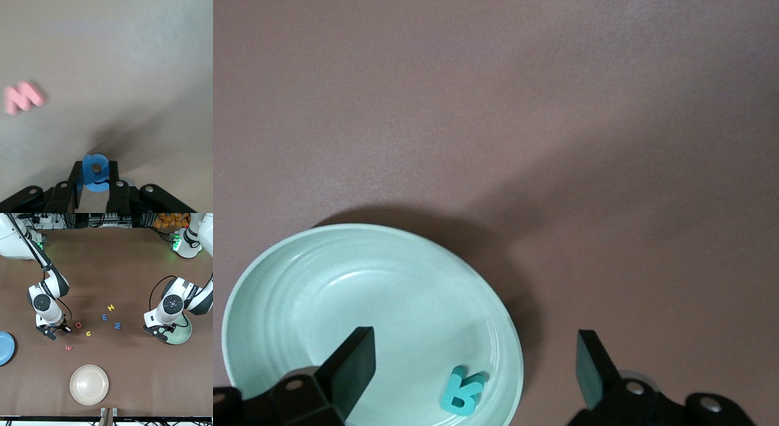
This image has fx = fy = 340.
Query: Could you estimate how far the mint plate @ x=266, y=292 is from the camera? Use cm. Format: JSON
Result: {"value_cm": 22.9}
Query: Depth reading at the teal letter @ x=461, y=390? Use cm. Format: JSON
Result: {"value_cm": 24.3}
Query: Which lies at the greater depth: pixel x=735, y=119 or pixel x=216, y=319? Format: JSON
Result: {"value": "pixel x=216, y=319"}
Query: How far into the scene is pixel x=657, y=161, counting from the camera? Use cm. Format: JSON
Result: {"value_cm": 20.7}
